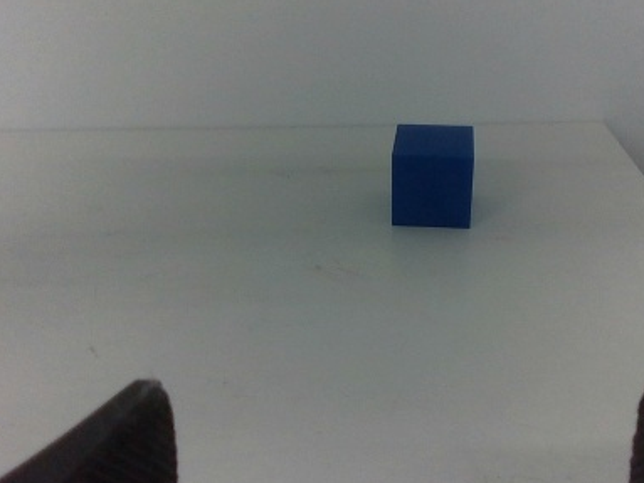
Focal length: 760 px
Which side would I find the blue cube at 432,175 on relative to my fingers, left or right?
Right

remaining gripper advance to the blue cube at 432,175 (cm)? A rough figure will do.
35 centimetres

